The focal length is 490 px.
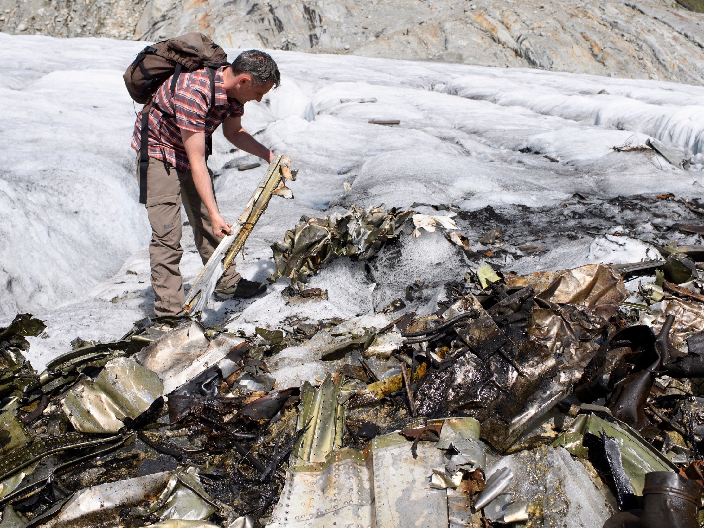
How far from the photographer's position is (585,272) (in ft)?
10.2

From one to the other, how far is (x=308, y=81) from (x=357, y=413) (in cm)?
939

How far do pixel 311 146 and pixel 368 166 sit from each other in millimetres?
1401

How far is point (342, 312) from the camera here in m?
4.11

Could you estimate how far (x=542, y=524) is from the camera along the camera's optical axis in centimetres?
191

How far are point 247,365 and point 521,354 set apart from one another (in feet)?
5.21

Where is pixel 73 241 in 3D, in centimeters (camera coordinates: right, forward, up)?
(-295, 523, 24)

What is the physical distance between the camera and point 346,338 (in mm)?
3387

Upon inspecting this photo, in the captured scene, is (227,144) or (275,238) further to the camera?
(227,144)

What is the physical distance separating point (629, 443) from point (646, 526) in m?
0.43

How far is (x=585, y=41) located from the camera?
23203 millimetres

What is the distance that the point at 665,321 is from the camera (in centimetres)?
274

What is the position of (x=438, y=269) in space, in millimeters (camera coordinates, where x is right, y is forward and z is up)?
(757, 4352, -50)

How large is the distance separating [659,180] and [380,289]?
13.0 feet

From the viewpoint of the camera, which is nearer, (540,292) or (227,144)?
(540,292)

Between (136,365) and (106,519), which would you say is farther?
(136,365)

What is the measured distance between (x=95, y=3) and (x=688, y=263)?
30.3 meters

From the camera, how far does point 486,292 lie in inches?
135

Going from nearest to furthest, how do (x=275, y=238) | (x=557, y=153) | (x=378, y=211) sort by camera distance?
1. (x=378, y=211)
2. (x=275, y=238)
3. (x=557, y=153)

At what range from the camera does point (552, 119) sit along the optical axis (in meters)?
8.66

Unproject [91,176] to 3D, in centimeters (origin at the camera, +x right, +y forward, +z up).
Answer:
(-294, 557, 99)

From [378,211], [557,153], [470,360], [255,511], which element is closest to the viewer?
[255,511]

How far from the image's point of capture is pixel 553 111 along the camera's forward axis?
9422mm
